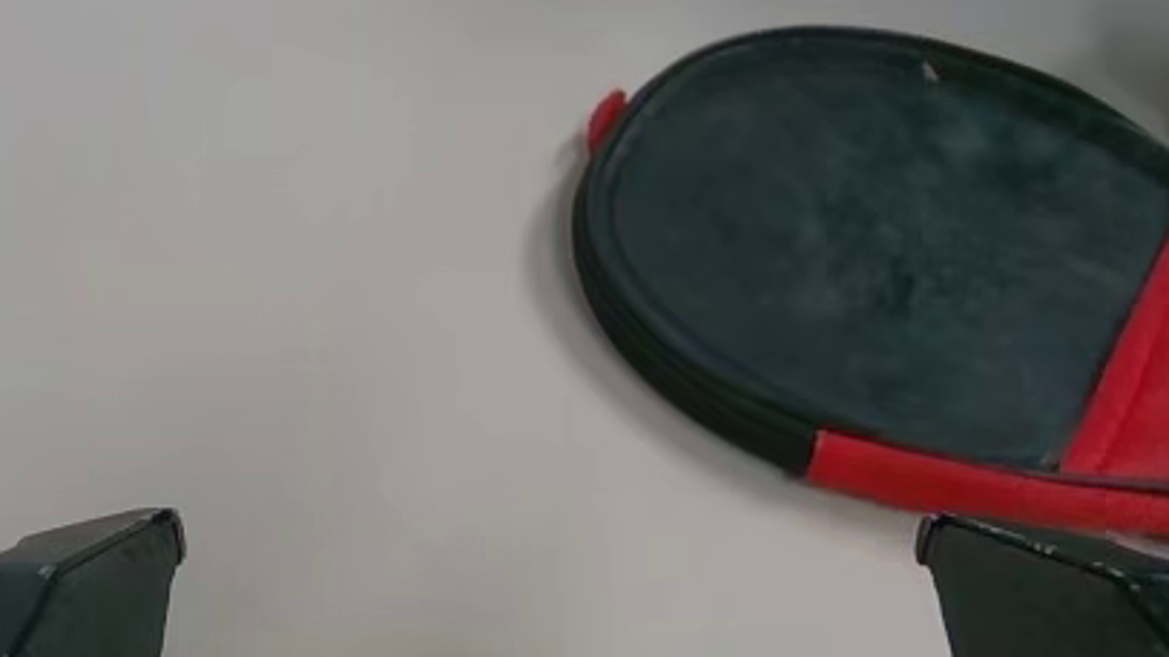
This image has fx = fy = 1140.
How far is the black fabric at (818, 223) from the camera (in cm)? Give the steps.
Real size: about 15.0 cm
Edges: (618, 124), (1102, 363)
Size in pixels = sqrt((1102 - 618)^2 + (363 - 124)^2) = 540 px
Depth = focal length * real size / size in pixels = 1140 * 15.0 / 540 = 31.7 cm
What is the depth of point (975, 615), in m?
0.10
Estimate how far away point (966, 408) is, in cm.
27.7
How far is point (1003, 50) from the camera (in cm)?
37.0
